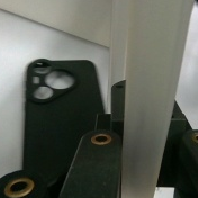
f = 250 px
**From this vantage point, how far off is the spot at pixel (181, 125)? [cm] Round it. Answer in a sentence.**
Seen from the camera, the spot at pixel (181, 125) lies at a depth of 8 cm.

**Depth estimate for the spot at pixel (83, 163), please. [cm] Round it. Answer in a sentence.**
From the viewpoint of this photo, the spot at pixel (83, 163) is 7 cm away.

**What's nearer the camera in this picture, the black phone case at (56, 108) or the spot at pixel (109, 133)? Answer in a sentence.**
Comparing the black phone case at (56, 108) and the spot at pixel (109, 133), the smaller distance from the camera belongs to the spot at pixel (109, 133).

